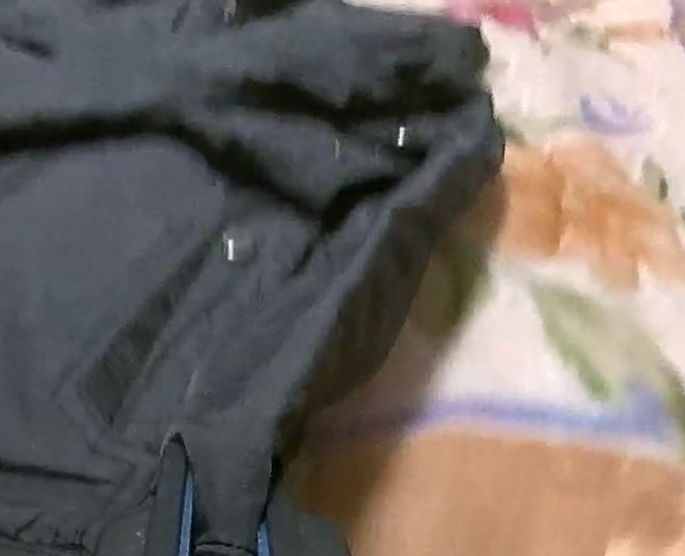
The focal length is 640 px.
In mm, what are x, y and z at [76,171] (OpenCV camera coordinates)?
(-131, -54, 296)

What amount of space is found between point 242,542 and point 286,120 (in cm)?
28.1

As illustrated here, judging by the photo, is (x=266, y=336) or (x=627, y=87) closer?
(x=266, y=336)

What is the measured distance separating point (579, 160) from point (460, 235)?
0.156m

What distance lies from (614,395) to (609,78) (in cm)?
43.7

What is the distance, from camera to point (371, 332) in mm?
201

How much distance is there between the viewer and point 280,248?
0.872ft

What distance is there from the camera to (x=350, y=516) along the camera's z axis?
0.589 feet

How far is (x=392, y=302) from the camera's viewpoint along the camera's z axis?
217 millimetres

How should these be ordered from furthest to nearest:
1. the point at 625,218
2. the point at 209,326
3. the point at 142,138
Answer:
1. the point at 625,218
2. the point at 142,138
3. the point at 209,326

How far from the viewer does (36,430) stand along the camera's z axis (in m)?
0.166

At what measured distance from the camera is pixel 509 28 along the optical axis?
648mm

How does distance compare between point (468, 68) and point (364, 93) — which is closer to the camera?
point (364, 93)

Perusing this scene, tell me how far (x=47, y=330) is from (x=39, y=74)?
0.232 m

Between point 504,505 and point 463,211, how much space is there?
0.160 m

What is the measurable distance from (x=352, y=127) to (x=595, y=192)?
16.0 centimetres

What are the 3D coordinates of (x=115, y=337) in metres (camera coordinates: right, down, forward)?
(-0.075, 0.020, 0.203)

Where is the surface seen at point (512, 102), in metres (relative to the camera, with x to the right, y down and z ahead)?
(0.136, -0.135, 0.472)

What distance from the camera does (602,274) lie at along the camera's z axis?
1.023 ft

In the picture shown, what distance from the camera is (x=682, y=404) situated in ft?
0.780

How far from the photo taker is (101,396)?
18.4cm

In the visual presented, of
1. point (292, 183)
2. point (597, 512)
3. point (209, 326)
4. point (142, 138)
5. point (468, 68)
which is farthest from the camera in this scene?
point (468, 68)

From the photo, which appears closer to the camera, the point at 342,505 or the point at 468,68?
the point at 342,505
